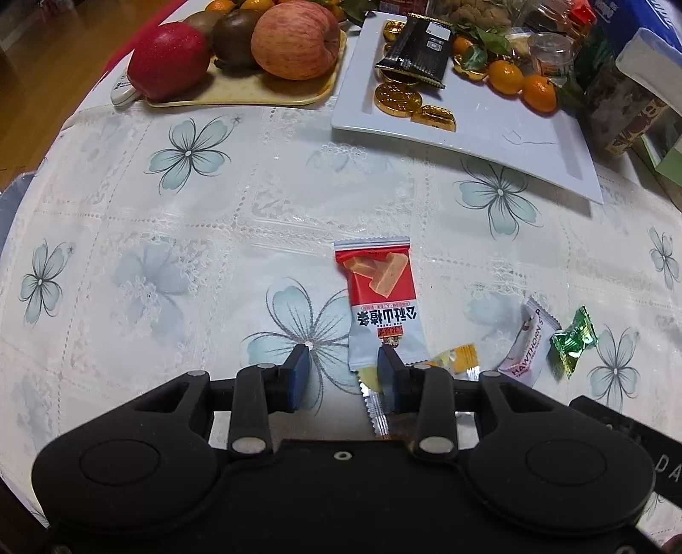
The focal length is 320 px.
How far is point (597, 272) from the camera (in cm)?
21.2
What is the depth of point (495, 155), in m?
0.214
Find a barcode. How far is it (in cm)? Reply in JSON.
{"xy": [384, 6], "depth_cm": 28.6}
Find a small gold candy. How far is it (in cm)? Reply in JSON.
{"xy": [434, 116], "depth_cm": 22.3}
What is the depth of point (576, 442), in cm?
5.0
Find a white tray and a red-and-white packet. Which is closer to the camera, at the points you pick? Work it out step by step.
White tray: at (498, 129), depth ≈ 24.6 cm
Red-and-white packet: at (382, 295), depth ≈ 18.6 cm
Comparison: 18.6 < 24.6
Answer: red-and-white packet
